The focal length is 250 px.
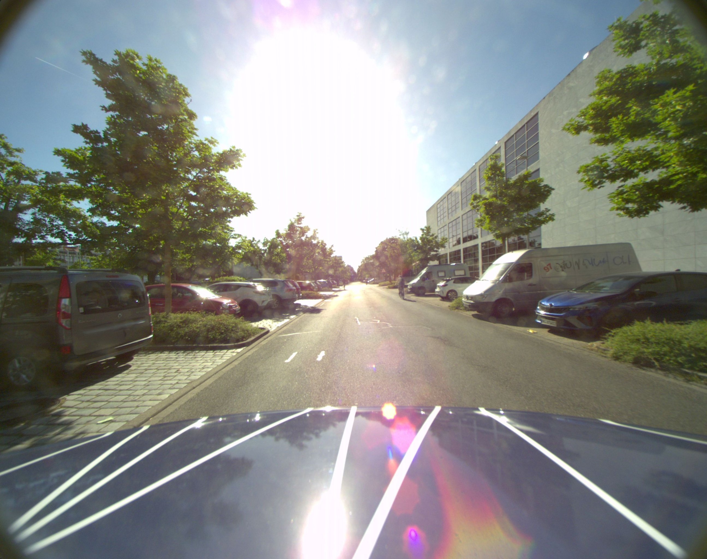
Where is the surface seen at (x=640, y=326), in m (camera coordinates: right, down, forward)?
(5.43, 0.83, 4.73)

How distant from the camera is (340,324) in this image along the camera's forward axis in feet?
29.8

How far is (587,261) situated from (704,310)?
348 cm

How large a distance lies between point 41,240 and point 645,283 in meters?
18.8

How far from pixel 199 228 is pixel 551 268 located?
11.1m

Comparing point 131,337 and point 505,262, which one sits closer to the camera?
point 131,337

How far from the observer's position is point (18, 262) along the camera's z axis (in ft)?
29.0

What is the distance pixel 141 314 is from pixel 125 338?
1.84 feet

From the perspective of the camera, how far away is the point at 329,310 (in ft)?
44.3

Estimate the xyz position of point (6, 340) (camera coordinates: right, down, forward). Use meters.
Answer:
(-4.93, 0.83, 3.52)

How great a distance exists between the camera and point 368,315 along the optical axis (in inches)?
412

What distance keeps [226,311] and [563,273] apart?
11753 millimetres

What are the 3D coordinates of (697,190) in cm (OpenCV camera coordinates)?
(613, -163, 444)

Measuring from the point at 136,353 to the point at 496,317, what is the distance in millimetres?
10308

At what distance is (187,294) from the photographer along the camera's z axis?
837 cm

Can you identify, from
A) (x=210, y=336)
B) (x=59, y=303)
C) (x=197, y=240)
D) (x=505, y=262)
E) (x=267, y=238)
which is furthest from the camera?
(x=267, y=238)

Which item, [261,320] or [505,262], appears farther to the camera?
[261,320]

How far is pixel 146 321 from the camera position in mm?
5174

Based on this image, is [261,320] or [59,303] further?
[261,320]

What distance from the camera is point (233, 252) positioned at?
2503 centimetres

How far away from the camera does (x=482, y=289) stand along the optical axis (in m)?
8.97

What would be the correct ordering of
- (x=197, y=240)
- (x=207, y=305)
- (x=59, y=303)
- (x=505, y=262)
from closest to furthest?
(x=59, y=303) < (x=197, y=240) < (x=207, y=305) < (x=505, y=262)

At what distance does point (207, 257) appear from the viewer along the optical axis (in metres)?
26.2
